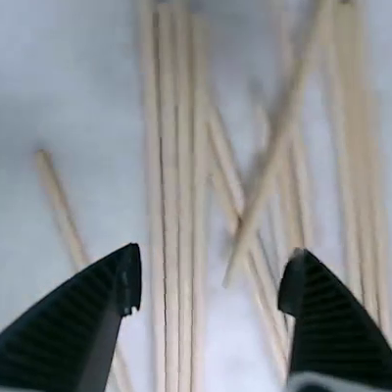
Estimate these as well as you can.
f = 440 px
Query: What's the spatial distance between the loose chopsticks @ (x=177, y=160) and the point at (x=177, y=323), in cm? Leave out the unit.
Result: 7.5
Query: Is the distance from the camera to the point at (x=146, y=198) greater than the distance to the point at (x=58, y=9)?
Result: Yes
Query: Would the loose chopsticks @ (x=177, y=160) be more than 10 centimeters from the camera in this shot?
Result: Yes
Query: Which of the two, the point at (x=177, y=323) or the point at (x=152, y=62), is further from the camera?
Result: point at (x=177, y=323)
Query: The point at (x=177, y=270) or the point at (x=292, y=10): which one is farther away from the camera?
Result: point at (x=177, y=270)
